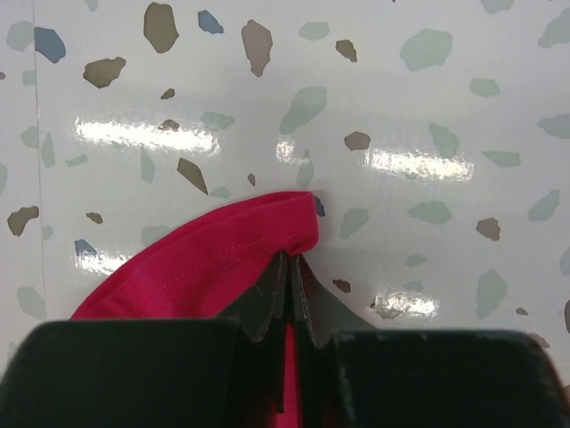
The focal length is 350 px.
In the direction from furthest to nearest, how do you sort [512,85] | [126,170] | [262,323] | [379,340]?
1. [126,170]
2. [512,85]
3. [262,323]
4. [379,340]

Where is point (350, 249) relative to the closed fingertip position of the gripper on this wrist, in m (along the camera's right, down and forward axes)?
(0.027, -0.005, 0.003)

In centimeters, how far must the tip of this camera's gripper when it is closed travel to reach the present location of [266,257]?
1.0

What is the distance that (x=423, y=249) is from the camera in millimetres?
150

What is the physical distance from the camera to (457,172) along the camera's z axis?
0.142 m

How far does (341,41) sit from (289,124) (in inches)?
1.48

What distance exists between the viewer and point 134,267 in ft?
0.520

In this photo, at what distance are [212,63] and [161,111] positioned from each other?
1.15 inches

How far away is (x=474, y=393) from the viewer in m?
0.030

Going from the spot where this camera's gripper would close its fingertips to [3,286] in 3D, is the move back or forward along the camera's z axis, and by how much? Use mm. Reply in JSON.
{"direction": "forward", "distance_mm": 22}

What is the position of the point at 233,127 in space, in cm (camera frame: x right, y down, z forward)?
(-2.4, -3.8, 14.7)

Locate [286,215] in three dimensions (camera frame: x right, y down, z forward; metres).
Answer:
(-0.002, -0.002, 0.146)

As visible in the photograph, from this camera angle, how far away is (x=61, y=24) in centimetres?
14.5

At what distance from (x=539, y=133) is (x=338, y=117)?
0.079 meters

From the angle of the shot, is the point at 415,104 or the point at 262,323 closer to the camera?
the point at 262,323

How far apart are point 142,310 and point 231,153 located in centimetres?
8.2

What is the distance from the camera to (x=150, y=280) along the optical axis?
0.157m

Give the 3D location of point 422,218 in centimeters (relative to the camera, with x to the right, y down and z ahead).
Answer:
(5.5, -0.1, 14.7)

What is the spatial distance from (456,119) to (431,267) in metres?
0.062

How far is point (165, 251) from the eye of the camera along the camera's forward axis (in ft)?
0.506

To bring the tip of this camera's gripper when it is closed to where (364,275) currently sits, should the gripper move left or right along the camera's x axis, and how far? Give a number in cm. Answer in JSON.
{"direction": "right", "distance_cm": 3.3}

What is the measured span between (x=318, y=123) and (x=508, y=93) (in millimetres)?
75

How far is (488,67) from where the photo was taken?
13.4cm

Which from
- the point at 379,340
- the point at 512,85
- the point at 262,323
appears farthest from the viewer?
the point at 512,85

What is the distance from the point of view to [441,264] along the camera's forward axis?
0.150 m

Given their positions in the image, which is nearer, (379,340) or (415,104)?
(379,340)

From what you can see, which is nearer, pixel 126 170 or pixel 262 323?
pixel 262 323
